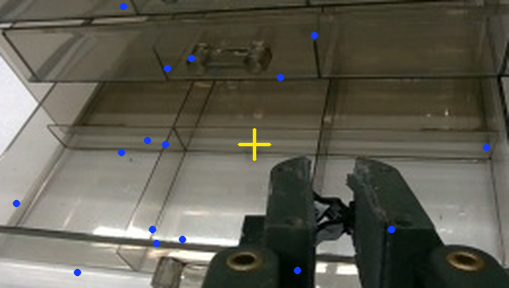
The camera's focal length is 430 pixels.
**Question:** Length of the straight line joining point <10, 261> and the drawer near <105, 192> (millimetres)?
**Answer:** Approximately 50 mm.

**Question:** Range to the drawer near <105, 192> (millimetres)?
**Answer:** Approximately 218 mm.

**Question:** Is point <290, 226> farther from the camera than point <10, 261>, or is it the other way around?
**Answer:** Point <10, 261>.

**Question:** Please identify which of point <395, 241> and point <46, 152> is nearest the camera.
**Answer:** Point <395, 241>.

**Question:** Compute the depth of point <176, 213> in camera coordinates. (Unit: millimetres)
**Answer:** Approximately 199 mm.

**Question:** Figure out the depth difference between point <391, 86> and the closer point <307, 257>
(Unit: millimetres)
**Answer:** Approximately 152 mm.

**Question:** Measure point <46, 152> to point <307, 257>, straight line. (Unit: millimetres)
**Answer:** Approximately 207 mm.

